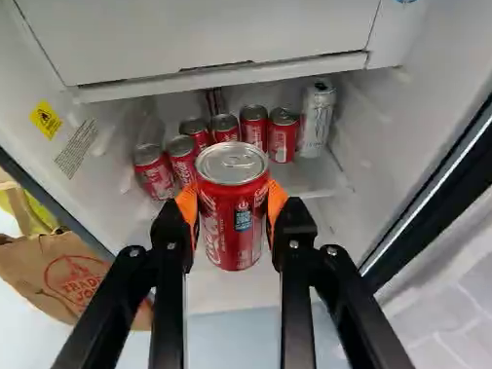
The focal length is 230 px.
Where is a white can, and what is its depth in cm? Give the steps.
Position in the image: (317, 120)
Opposite edges: (302, 116), (331, 120)
Size in the image = sqrt((331 - 302)**2 + (120 - 116)**2) = 29 px
True size ~ 5.1 cm
Distance from the camera = focal length * true size / size in the image = 230 * 5.1 / 29 = 40.4 cm
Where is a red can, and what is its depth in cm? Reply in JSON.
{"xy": [232, 234], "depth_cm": 17.9}
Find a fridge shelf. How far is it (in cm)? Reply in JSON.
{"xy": [309, 172], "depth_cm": 47.7}
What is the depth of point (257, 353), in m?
0.59
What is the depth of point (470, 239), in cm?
19.5
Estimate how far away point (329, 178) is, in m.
0.46
